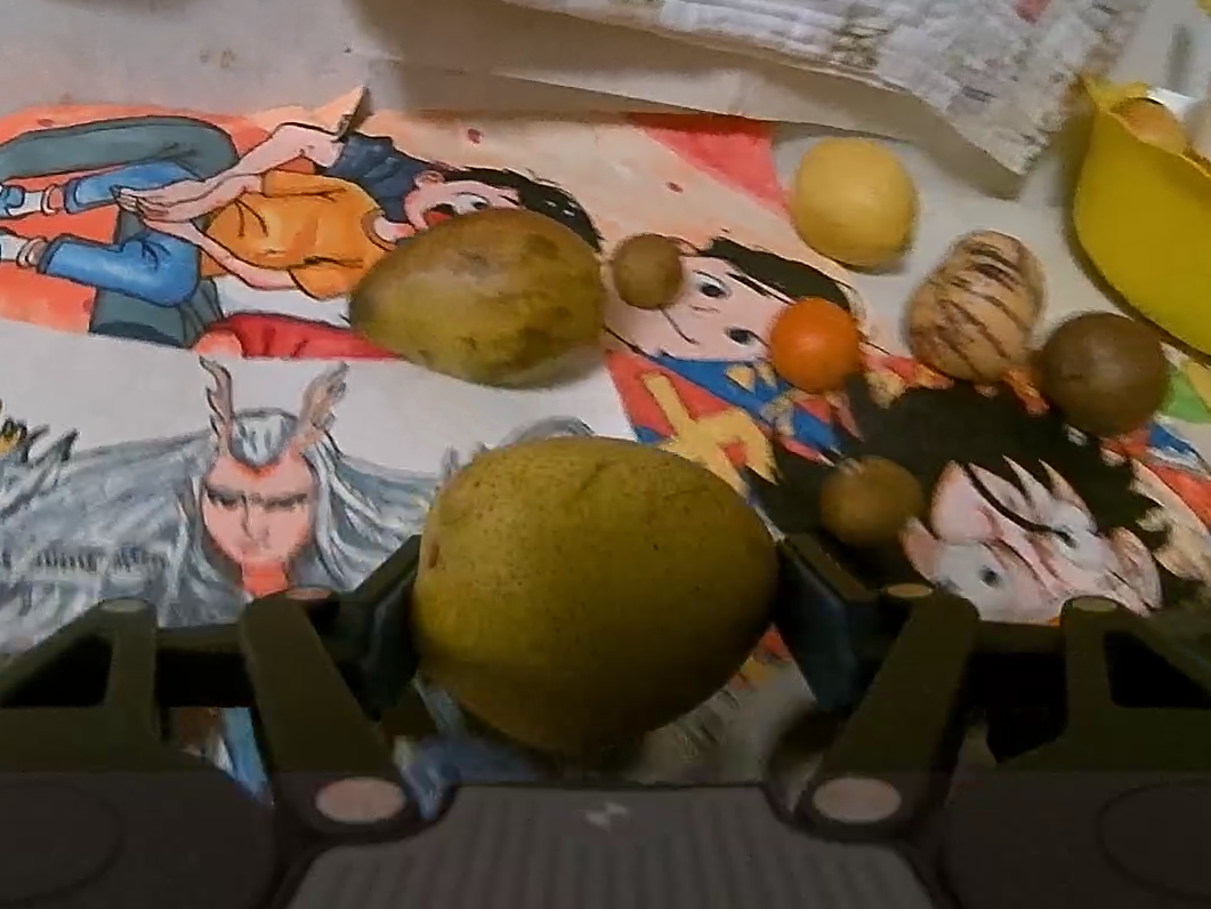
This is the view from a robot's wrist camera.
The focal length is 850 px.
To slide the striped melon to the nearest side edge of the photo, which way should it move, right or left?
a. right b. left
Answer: a. right
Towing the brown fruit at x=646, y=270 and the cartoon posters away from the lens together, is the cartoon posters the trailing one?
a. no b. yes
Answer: b. yes
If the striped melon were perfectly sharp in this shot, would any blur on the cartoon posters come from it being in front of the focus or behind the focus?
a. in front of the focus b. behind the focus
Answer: a. in front of the focus
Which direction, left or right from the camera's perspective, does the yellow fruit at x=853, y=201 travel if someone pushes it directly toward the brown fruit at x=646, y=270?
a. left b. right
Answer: a. left
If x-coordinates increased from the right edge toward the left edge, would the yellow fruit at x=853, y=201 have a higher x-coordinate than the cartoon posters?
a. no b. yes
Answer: a. no
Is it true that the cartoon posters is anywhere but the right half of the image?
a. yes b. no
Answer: a. yes
